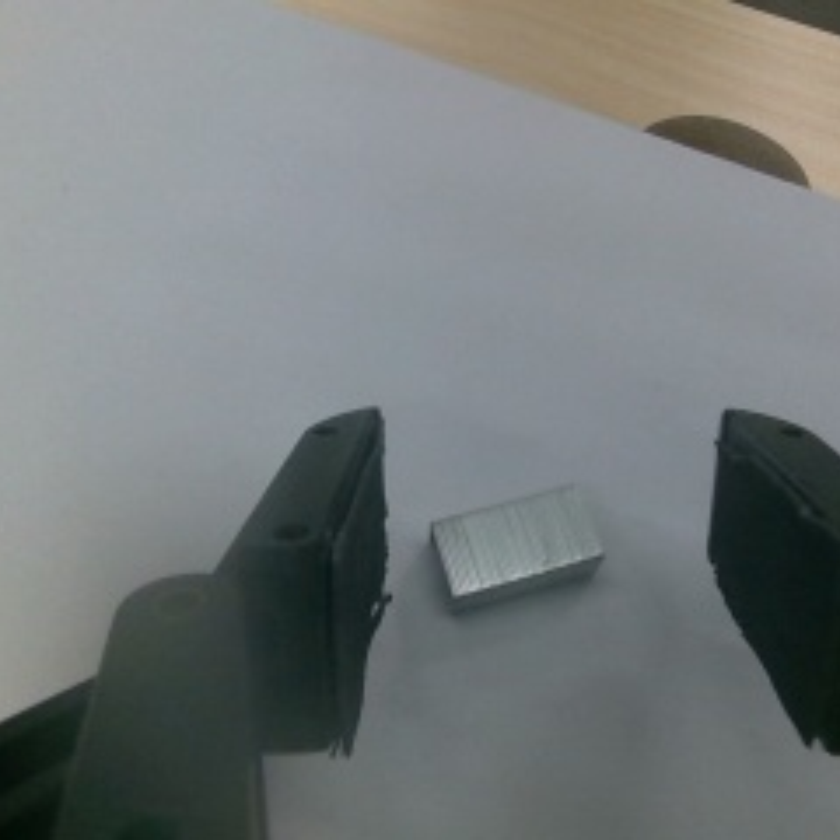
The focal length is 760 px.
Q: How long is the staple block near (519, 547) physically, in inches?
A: About 0.9 inches.
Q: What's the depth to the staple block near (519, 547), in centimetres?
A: About 11.3 centimetres.
